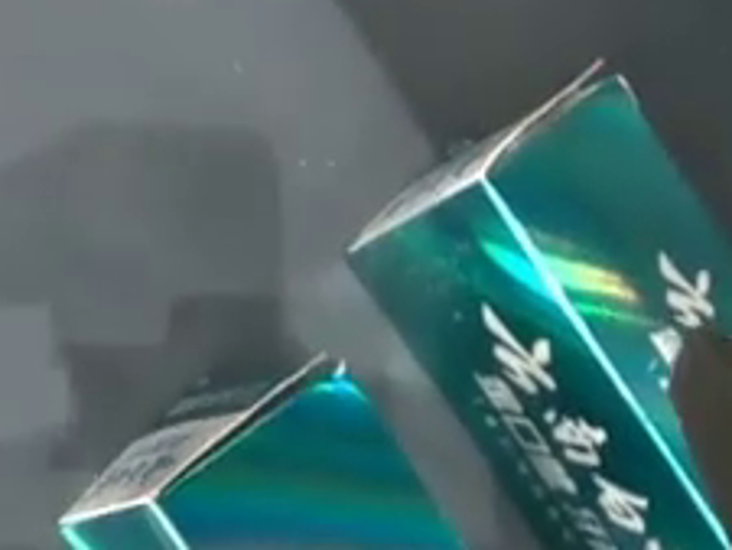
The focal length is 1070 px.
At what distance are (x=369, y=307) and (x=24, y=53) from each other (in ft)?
0.294

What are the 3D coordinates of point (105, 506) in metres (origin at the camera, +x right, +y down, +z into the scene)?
(-0.043, 0.038, 0.170)

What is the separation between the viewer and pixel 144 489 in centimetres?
16.0

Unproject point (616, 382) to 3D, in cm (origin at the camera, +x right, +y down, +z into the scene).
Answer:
(4.3, 1.9, 19.5)

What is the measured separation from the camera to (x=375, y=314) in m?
0.233

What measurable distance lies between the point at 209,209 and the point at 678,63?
0.134 m

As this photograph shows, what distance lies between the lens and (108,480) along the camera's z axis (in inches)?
7.45

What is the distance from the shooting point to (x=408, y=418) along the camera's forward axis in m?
0.232

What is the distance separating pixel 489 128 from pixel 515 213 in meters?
0.069

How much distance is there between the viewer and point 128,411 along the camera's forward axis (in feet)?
0.684

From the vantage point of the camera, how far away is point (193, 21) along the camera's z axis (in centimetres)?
23.1

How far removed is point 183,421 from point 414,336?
63mm

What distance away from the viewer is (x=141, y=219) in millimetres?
219

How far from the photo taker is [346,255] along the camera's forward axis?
0.767 feet

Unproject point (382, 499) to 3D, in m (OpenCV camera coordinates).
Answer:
(0.002, 0.035, 0.168)

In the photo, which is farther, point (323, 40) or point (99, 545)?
point (323, 40)

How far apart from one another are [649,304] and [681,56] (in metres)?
0.111

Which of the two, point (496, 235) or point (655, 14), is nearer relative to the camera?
point (496, 235)

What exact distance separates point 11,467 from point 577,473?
0.365 ft

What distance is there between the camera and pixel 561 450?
215mm
